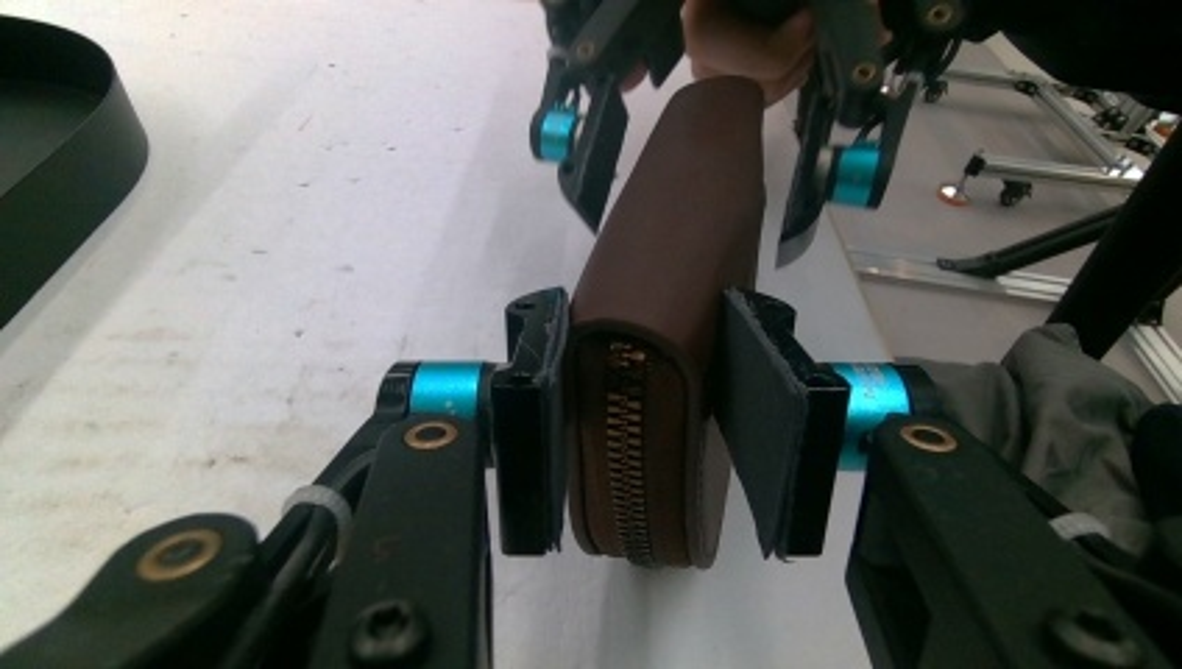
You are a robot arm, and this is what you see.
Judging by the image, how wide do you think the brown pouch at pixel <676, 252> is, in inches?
Around 1.0 in across.
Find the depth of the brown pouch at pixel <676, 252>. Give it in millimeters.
Maybe 107 mm.
